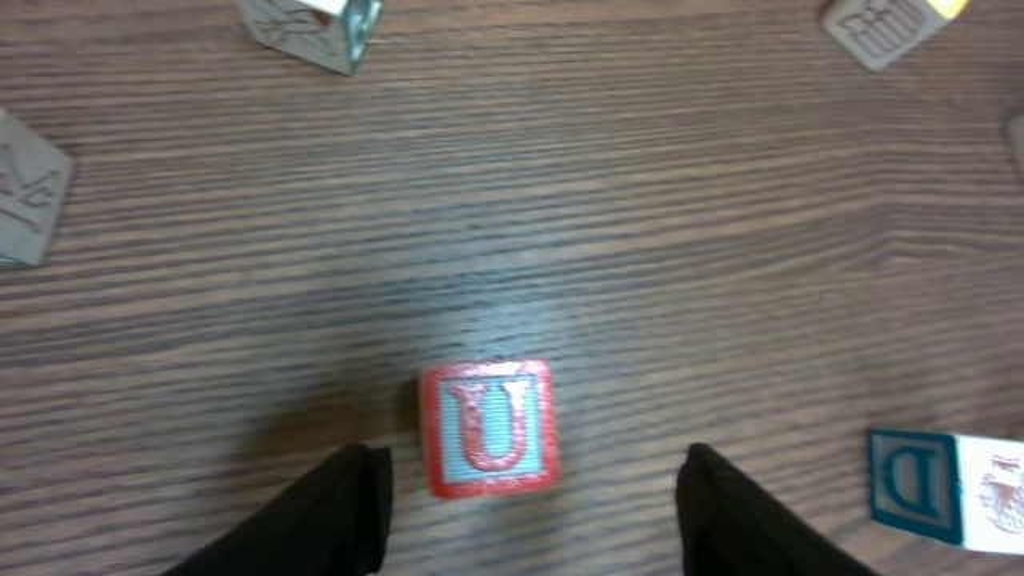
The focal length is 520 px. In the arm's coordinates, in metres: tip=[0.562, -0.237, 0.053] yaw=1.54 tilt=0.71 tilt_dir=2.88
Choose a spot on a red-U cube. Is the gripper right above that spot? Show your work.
Red-U cube: pixel (485, 399)
Going straight down, the gripper lands at: (488, 460)
Error right in the image ≈ -0.001 m
Error up in the image ≈ 0.013 m
Image right, in the arm's axes = (cos(yaw), sin(yaw)) = (cos(1.54), sin(1.54)) = (0.031, 1.000)
Image up, in the arm's axes = (-sin(yaw), cos(yaw)) = (-1.000, 0.031)
Move = error right × image right + error up × image up = -0.001 × (0.031, 1.000) + 0.013 × (-1.000, 0.031) = (-0.013, -0.001) m
Goal = tip + move = (0.562, -0.237) + (-0.013, -0.001) = (0.549, -0.238) m
Distance to move = √((-0.013)² + (-0.001)²) = 0.013 m
Lined up (within 0.02 m)? 0.013 < 0.02, so yes
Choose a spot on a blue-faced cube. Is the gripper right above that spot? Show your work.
Blue-faced cube: pixel (314, 29)
Going straight down, the gripper lands at: (488, 460)
Error right in the image ≈ -0.052 m
Error up in the image ≈ 0.114 m
Image right, in the arm's axes = (cos(yaw), sin(yaw)) = (cos(1.54), sin(1.54)) = (0.031, 1.000)
Image up, in the arm's axes = (-sin(yaw), cos(yaw)) = (-1.000, 0.031)
Move = error right × image right + error up × image up = -0.052 × (0.031, 1.000) + 0.114 × (-1.000, 0.031) = (-0.116, -0.048) m
Goal = tip + move = (0.562, -0.237) + (-0.116, -0.048) = (0.446, -0.285) m
Distance to move = √((-0.116)² + (-0.048)²) = 0.126 m
Lined up (within 0.02 m)? 0.126 ≥ 0.02, so no
